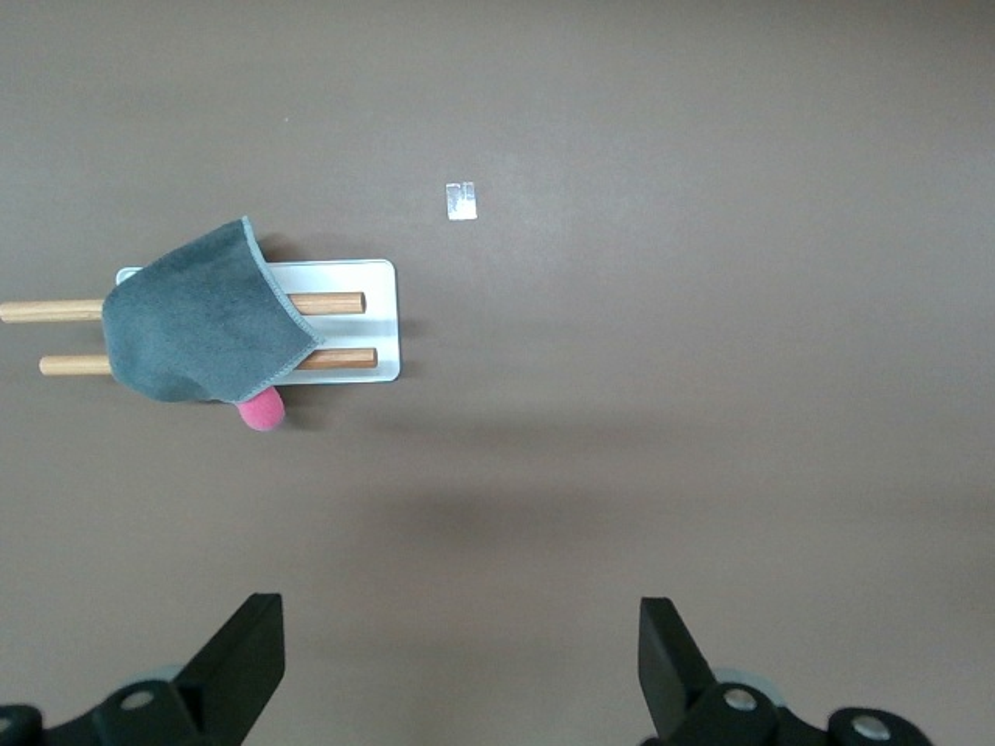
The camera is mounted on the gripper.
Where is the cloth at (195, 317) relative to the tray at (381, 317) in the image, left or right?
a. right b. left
b
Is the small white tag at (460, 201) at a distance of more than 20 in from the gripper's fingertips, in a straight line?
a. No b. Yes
a
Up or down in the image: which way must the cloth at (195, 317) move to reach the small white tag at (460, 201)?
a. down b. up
b
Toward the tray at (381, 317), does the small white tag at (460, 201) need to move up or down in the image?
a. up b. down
b
